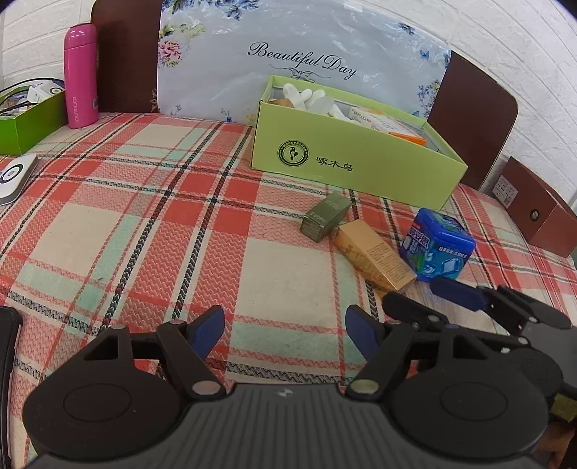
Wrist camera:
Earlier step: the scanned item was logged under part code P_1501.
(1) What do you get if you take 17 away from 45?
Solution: Taking 17 away from 45 leaves 28.
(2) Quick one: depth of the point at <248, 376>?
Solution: 0.156 m
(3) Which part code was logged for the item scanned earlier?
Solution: The item was logged under part code P_1501.
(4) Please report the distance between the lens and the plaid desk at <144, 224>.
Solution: 0.224 m
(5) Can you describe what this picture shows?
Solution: A black gripper reaches over a table with a plaid covering, where a few small packages lie in front of a green box, with a pink bottle off to the left.
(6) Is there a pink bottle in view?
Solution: Yes, a pink bottle stands at the upper left.
